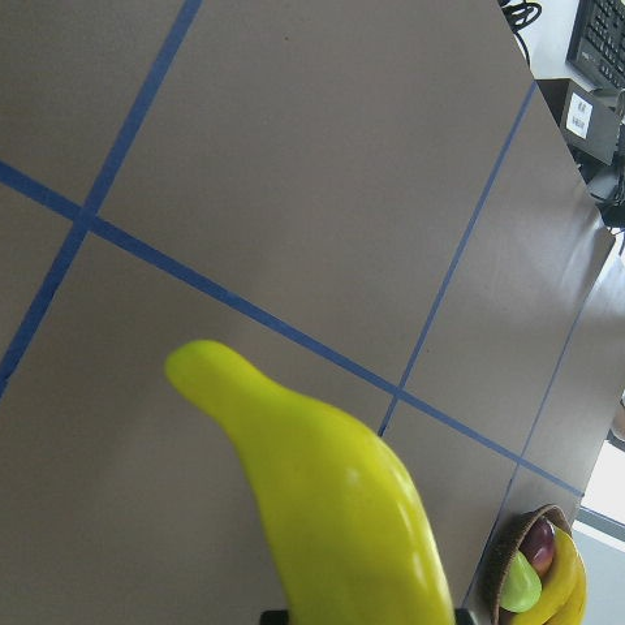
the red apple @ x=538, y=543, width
Approx. 5.4 cm
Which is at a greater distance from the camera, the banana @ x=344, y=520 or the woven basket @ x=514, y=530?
The woven basket
